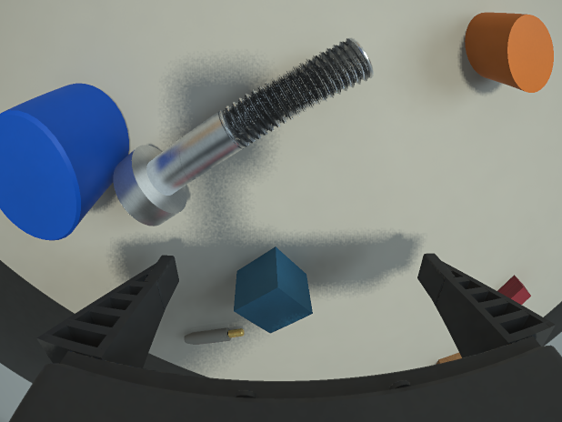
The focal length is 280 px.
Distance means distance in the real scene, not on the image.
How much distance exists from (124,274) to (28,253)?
0.082 m

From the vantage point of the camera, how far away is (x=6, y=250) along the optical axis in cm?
13.7

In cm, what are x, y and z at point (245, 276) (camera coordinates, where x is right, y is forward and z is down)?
(-1.9, 14.2, 3.4)

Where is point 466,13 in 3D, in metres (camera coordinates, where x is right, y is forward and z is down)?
(0.078, 0.080, -0.083)

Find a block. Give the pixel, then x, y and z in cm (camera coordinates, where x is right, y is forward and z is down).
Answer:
(272, 292), at (-0.4, 12.1, 3.6)

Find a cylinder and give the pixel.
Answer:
[55,158]

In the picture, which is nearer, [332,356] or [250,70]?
[250,70]

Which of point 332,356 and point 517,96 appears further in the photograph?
point 332,356

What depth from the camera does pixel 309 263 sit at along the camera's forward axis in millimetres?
150

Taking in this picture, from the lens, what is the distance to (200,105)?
0.101m

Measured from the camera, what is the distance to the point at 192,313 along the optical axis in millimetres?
172

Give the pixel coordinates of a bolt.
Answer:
(231, 133)

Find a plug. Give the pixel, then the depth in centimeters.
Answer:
(213, 336), 17.6 centimeters

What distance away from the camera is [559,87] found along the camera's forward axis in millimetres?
93

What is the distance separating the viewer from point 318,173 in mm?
121

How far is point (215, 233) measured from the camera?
0.446ft

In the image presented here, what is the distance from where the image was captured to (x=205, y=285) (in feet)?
0.514

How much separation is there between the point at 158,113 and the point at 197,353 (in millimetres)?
188

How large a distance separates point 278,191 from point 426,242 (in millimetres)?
93

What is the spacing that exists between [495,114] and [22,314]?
89.30 inches

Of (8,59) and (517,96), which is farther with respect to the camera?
(517,96)
